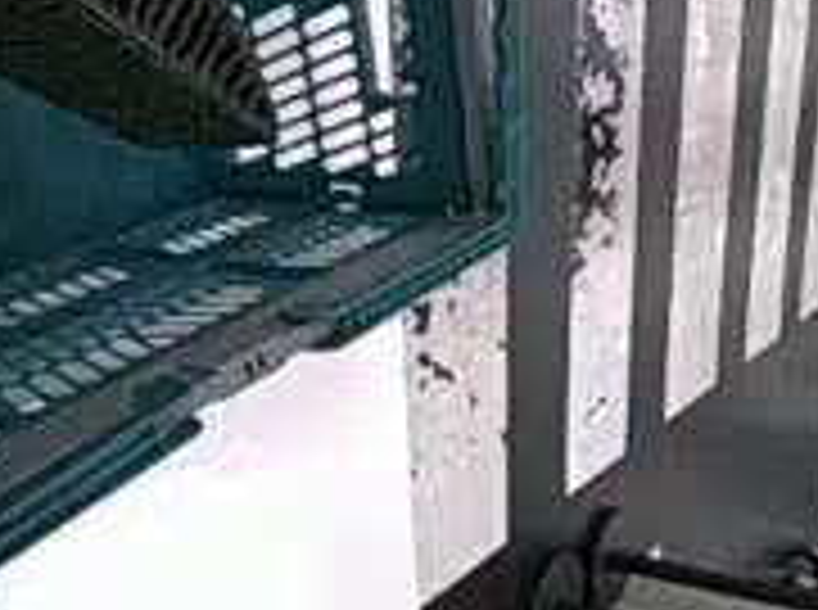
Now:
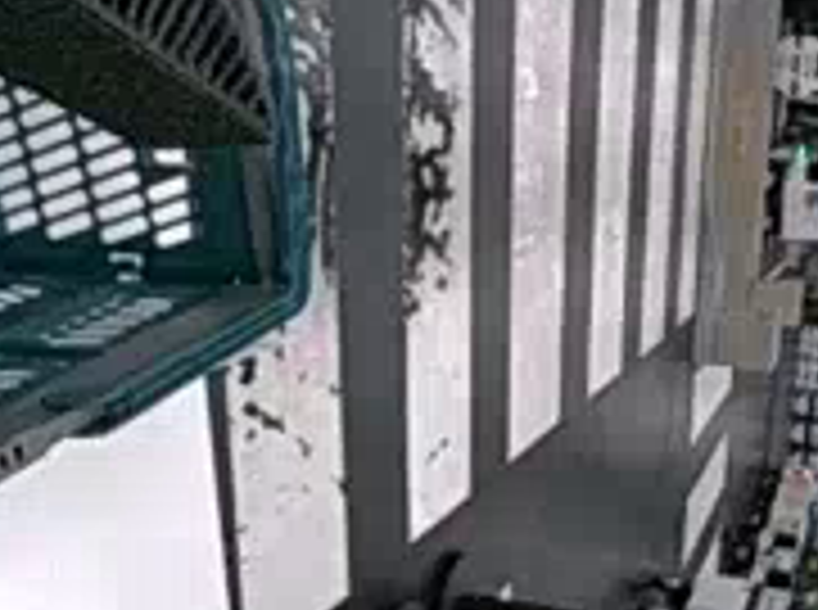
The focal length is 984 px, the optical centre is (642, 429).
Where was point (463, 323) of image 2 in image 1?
[625, 283]
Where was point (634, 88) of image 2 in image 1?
[806, 48]
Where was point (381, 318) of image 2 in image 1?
[549, 274]
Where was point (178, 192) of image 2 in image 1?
[398, 122]
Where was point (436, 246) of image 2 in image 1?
[603, 204]
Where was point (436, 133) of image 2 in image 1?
[607, 92]
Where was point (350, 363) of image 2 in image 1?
[516, 319]
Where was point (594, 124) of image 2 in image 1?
[763, 83]
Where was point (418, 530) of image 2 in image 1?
[574, 485]
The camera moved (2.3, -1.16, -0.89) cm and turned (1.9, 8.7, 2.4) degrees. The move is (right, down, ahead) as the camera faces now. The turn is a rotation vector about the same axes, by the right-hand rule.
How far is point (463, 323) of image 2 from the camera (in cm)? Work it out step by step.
Match in image 1: (625, 283)
Lens distortion: small
Corrected for the turn = (625, 283) rotated by (-1.9, -8.7, -2.4) degrees = (469, 318)
Disparity in x = 469 - 463 = 6 px, too small to triangulate
Depth by eye ≈ 284.6 cm
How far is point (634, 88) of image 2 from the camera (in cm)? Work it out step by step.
Match in image 1: (806, 48)
Lens distortion: small
Corrected for the turn = (806, 48) rotated by (-1.9, -8.7, -2.4) degrees = (639, 86)
Disparity in x = 639 - 634 = 5 px, too small to triangulate
Depth by eye ≈ 434.0 cm
